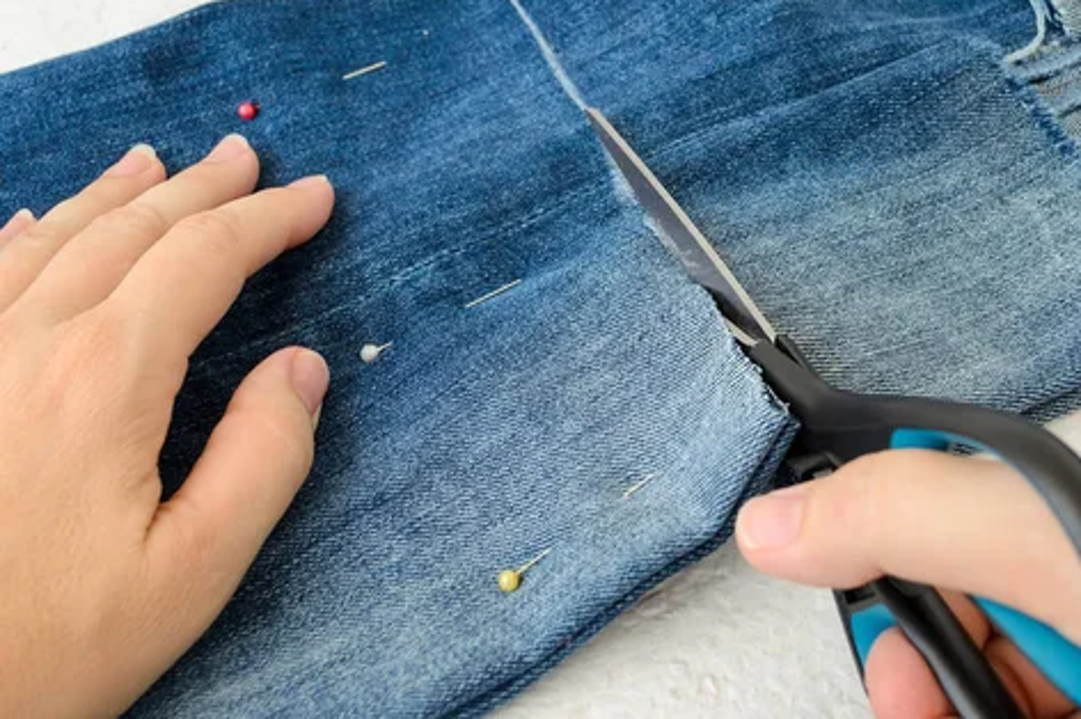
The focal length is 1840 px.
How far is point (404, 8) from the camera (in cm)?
52.1
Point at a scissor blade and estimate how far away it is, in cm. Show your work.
Location: (683, 236)
Edge pixels: (587, 111), (763, 340)
Size in the image = sqrt((763 - 587)^2 + (340 - 111)^2) = 289 px
Real size ≈ 7.0 cm
Depth = focal length * real size / size in the image = 1840 * 7.0 / 289 = 44.6 cm
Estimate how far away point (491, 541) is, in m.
0.42
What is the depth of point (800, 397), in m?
0.41
